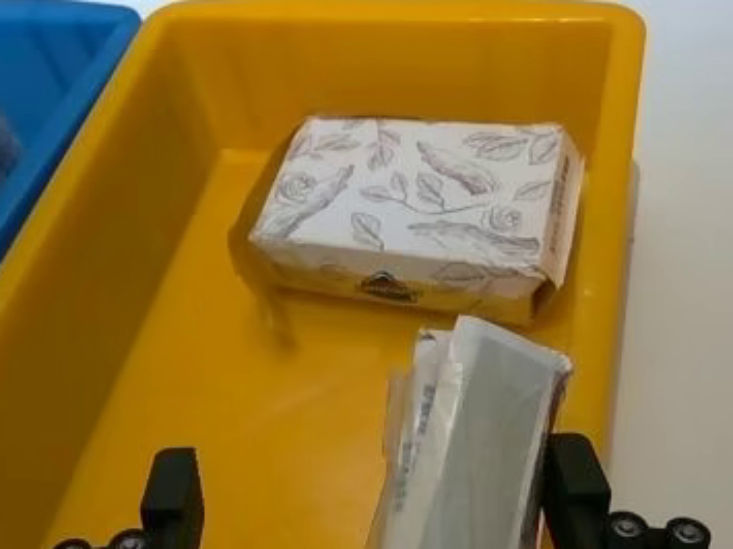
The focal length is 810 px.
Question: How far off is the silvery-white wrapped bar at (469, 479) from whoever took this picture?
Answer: Roughly 14.9 centimetres.

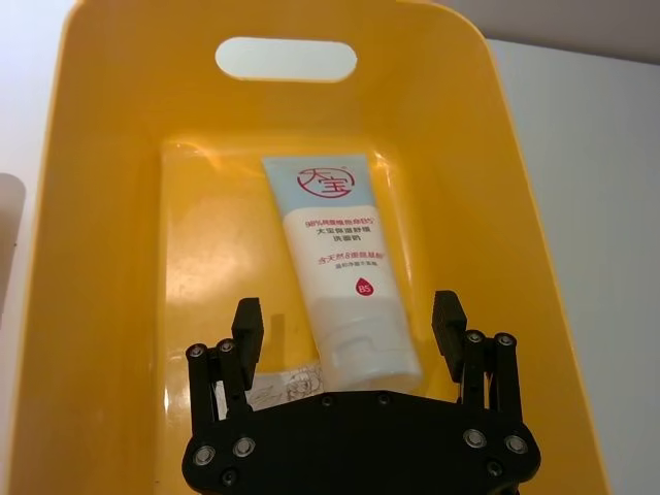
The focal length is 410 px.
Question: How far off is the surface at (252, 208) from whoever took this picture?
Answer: Roughly 27.8 centimetres.

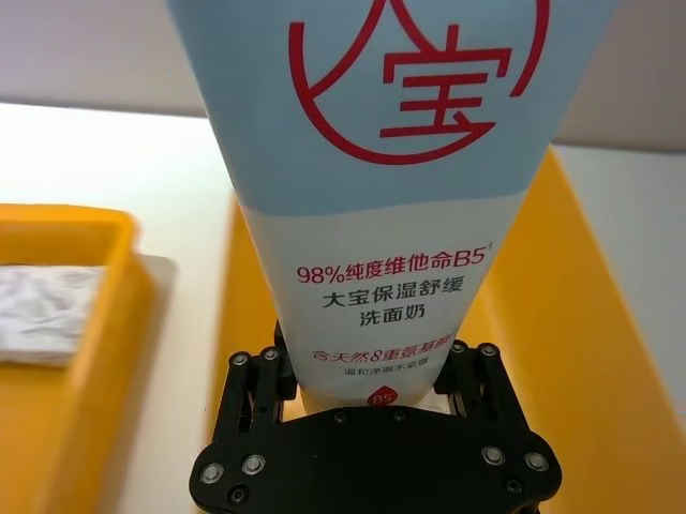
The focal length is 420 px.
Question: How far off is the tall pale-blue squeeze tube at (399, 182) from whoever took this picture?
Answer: Roughly 7.7 centimetres.

